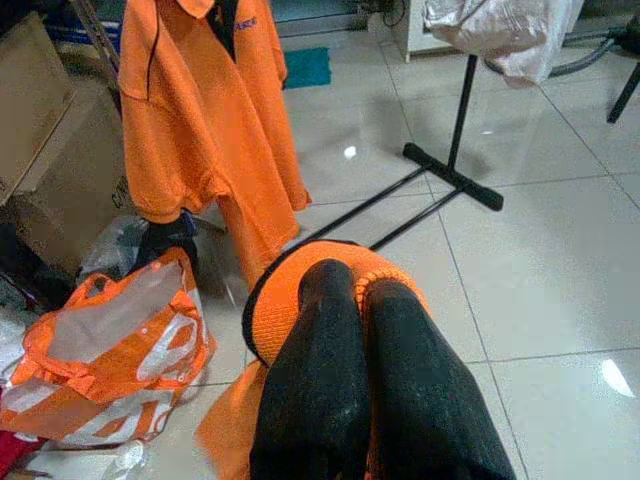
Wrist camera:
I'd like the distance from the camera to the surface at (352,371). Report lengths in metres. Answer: 0.060 metres.
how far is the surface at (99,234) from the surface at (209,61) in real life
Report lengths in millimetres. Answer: 588 millimetres.
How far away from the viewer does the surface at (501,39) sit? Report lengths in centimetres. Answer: 79.1 centimetres.
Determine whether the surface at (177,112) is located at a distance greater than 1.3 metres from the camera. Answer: No.
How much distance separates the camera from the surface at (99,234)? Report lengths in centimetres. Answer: 95.8 centimetres.
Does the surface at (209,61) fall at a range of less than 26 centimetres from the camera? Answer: No.
